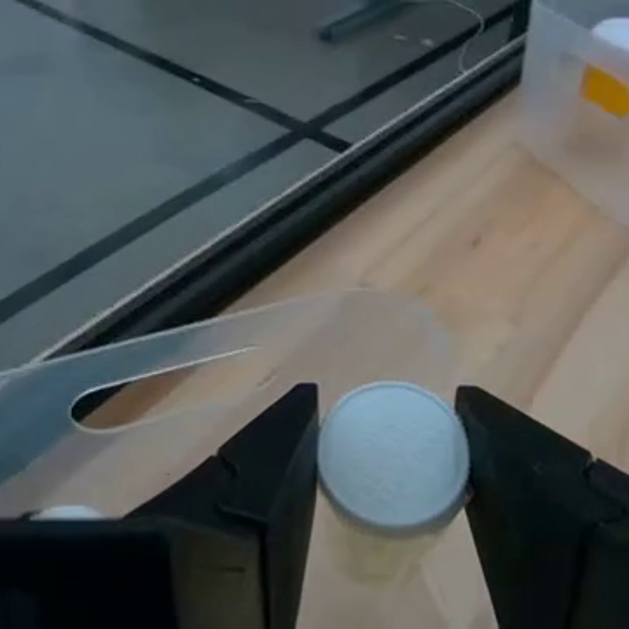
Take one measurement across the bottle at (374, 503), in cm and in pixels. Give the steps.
Real size ≈ 2.1 cm
Edges: (326, 500), (458, 510)
Size in the image = √((458 - 326)² + (510 - 500)²) = 132 px
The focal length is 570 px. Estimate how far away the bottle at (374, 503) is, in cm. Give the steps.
Depth = focal length × real size / size in the image = 570 × 2.1 / 132 = 9.1 cm
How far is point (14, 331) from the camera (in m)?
1.335
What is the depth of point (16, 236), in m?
1.558
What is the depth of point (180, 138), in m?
1.935
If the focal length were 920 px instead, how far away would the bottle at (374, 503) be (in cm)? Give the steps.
Depth = focal length × real size / size in the image = 920 × 2.1 / 132 = 14.6 cm
